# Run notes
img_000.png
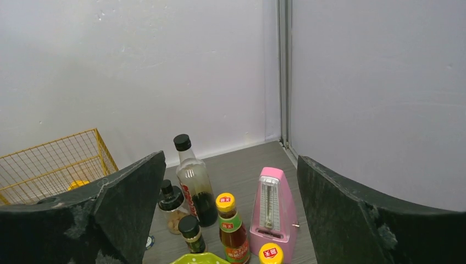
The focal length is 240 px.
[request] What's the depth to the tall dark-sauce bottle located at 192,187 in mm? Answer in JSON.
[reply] {"result_mm": 501}
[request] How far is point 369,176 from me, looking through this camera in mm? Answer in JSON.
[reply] {"result_mm": 460}
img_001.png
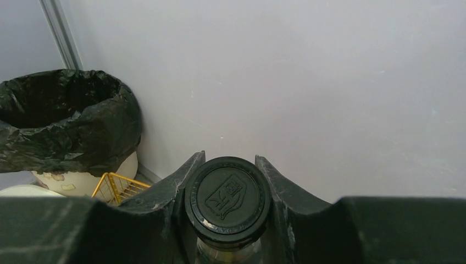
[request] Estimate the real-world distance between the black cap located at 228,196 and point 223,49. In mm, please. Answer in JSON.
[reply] {"result_mm": 279}
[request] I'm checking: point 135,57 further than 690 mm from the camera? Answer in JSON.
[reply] {"result": false}
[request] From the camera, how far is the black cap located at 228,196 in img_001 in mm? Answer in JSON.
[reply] {"result_mm": 91}
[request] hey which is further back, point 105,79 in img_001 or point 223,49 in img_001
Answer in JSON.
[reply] {"result": "point 105,79 in img_001"}
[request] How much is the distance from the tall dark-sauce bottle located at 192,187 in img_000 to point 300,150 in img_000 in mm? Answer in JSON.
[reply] {"result_mm": 404}
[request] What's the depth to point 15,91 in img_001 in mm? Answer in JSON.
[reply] {"result_mm": 488}
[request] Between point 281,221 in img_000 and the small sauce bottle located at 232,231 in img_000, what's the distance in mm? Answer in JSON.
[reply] {"result_mm": 100}
